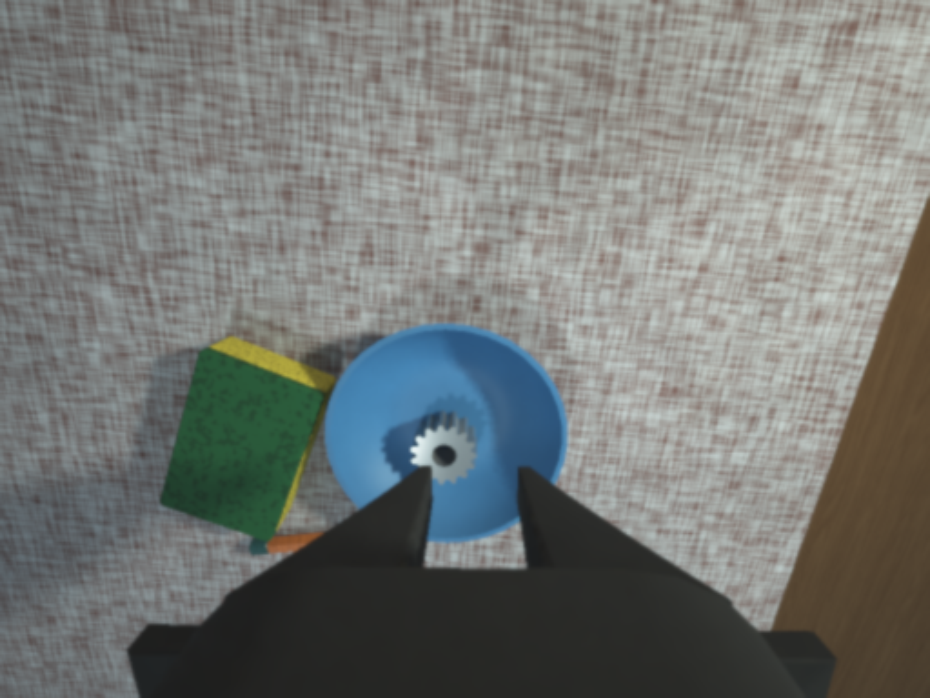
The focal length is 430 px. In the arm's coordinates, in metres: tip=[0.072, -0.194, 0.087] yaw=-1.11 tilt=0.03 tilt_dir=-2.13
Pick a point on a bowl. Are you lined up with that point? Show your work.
Bowl: pixel (447, 384)
Going straight down, the gripper lands at: (471, 374)
Offset right in the picture ≈ -0.014 m
Offset up in the picture ≈ -0.006 m
Picture right, in the arm's axes = (cos(yaw), sin(yaw)) = (cos(-1.11), sin(-1.11)) = (0.445, -0.896)
Picture up, in the arm's axes = (-sin(yaw), cos(yaw)) = (0.896, 0.445)
Move = offset right * picture right + offset up * picture up = -0.014 * (0.445, -0.896) + (-0.006) * (0.896, 0.445) = (-0.012, 0.010) m
Goal = tip + move = (0.072, -0.194) + (-0.012, 0.010) = (0.060, -0.184) m
Distance to move = sqrt((-0.012)^2 + 0.010^2) = 0.016 m
Lined up (within 0.02 m)? 0.016 < 0.02, so yes
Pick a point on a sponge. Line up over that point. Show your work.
Sponge: pixel (246, 437)
Going straight down, the gripper lands at: (471, 374)
Offset right in the picture ≈ -0.117 m
Offset up in the picture ≈ -0.024 m
Picture right, in the arm's axes = (cos(yaw), sin(yaw)) = (cos(-1.11), sin(-1.11)) = (0.445, -0.896)
Picture up, in the arm's axes = (-sin(yaw), cos(yaw)) = (0.896, 0.445)
Move = offset right * picture right + offset up * picture up = -0.117 * (0.445, -0.896) + (-0.024) * (0.896, 0.445) = (-0.074, 0.094) m
Goal = tip + move = (0.072, -0.194) + (-0.074, 0.094) = (-0.002, -0.100) m
Distance to move = sqrt((-0.074)^2 + 0.094^2) = 0.120 m
Lined up already (within 0.02 m)? 0.120 >= 0.02, so no
